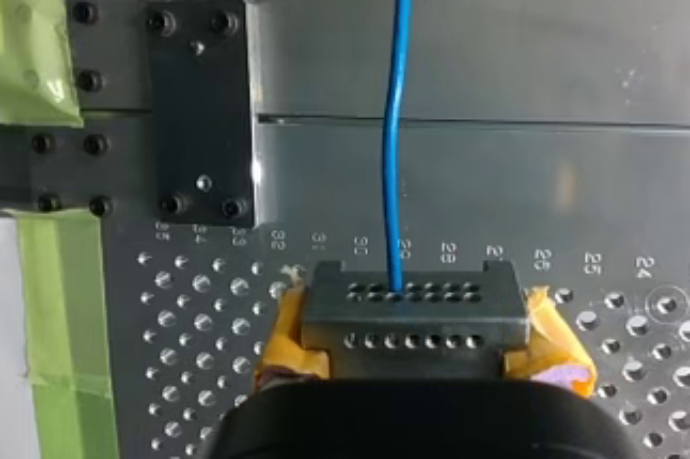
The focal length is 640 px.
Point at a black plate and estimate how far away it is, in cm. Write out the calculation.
Pixel: (197, 107)
Edge pixels: (190, 1), (205, 222)
Span in the image = sqrt((205 - 190)**2 + (222 - 1)**2) = 222 px
Physical span ~ 9.8 cm
Distance = focal length * physical span / span in the image = 640 * 9.8 / 222 = 28.3 cm
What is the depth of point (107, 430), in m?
0.34
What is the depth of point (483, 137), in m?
0.27
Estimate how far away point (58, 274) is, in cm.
33.0
